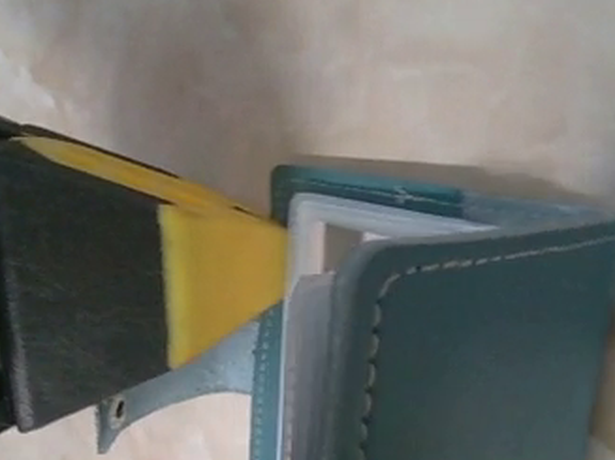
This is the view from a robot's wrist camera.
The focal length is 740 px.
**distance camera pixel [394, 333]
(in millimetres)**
81

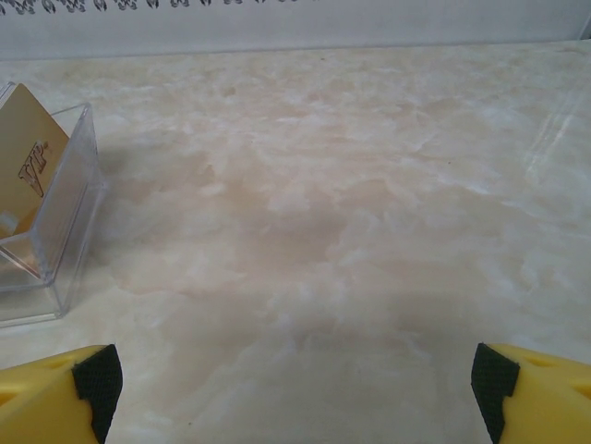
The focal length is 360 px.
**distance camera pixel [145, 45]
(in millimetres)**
413

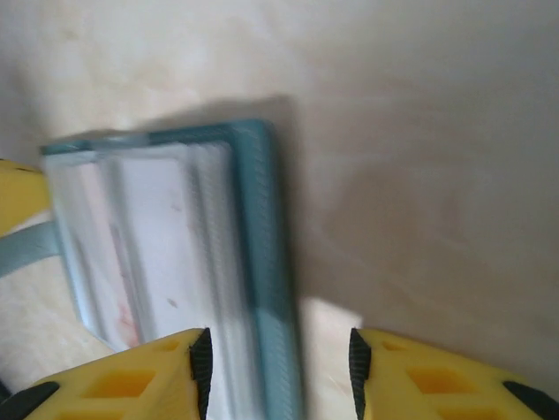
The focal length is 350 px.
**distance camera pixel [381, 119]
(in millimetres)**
76

